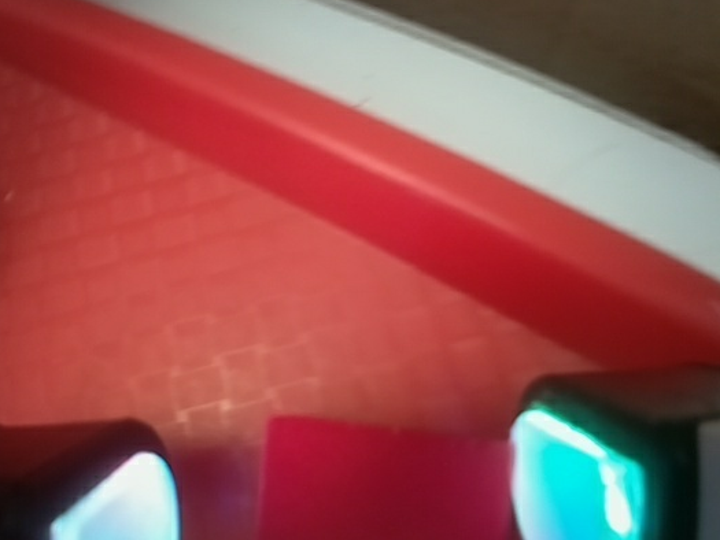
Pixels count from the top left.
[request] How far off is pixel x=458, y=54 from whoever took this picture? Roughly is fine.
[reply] approx. 11cm
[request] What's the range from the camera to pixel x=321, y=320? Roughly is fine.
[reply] approx. 8cm
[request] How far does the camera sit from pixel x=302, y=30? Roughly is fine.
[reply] approx. 11cm
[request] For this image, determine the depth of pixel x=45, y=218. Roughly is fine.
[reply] approx. 9cm
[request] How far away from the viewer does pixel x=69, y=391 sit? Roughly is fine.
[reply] approx. 8cm
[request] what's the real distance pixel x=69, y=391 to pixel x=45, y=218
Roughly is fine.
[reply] approx. 4cm
